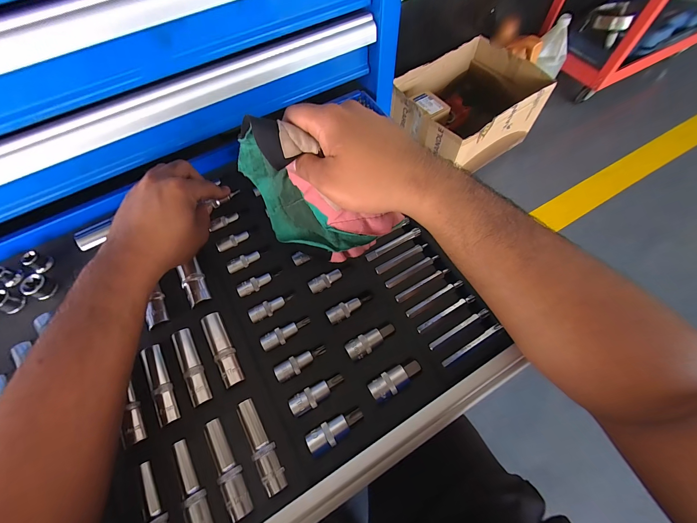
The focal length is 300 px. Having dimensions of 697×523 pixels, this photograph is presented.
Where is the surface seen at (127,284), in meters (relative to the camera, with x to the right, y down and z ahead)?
(-0.186, 0.019, 0.251)

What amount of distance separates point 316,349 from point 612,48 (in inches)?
59.14

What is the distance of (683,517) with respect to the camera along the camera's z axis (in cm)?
19.0

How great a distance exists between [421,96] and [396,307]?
3.193ft

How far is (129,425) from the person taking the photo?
0.265 m

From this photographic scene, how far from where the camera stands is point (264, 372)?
11.22 inches

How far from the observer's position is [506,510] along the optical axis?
0.435m

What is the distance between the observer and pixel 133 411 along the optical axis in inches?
10.70

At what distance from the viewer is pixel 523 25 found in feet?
4.046

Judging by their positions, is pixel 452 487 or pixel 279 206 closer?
pixel 279 206

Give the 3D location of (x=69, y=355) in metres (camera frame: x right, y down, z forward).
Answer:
(-0.201, 0.067, 0.215)

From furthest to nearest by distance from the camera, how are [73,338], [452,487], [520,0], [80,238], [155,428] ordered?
[520,0] > [452,487] > [80,238] > [155,428] > [73,338]

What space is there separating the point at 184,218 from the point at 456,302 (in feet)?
0.942

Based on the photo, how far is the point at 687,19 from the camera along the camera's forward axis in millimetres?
1141

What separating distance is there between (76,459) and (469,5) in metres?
1.384

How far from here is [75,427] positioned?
8.01 inches

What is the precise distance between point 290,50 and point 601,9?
1.418 m

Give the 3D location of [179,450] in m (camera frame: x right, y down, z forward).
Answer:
(-0.146, 0.163, 0.257)

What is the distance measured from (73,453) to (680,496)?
0.395 metres

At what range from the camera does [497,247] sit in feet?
0.673

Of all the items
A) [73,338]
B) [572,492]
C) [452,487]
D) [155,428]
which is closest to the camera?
[73,338]

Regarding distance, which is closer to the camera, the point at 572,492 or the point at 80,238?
the point at 80,238

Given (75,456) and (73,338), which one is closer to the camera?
(75,456)
